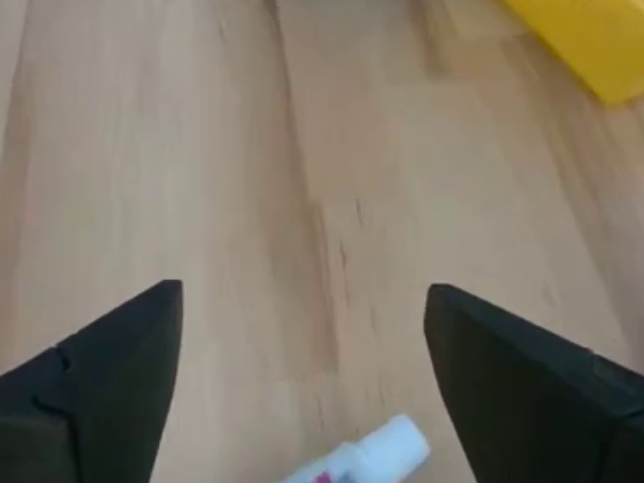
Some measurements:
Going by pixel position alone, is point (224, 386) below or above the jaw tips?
below
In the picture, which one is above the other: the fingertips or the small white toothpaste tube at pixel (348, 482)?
the fingertips
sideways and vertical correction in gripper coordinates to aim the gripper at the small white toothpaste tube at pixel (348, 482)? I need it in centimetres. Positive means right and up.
[1.5, -8.0]
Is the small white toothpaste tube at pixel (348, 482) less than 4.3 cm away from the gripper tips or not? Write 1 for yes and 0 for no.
0
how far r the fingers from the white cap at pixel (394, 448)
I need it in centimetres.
8.9
